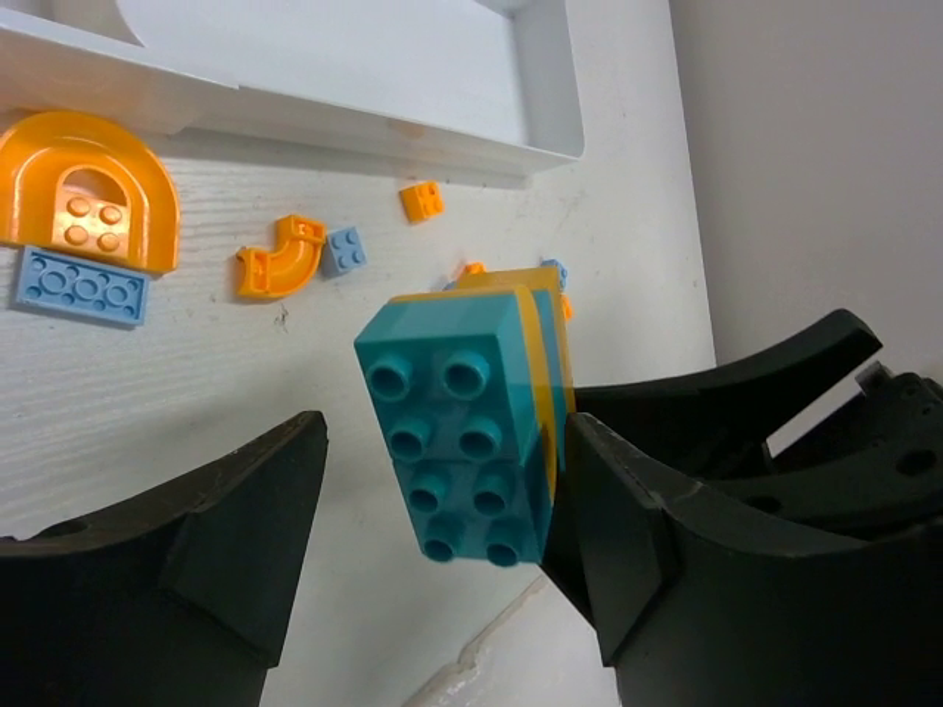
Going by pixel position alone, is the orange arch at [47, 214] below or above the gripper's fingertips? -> above
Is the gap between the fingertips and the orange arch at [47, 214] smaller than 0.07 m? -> no
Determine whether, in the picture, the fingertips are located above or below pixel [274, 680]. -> above
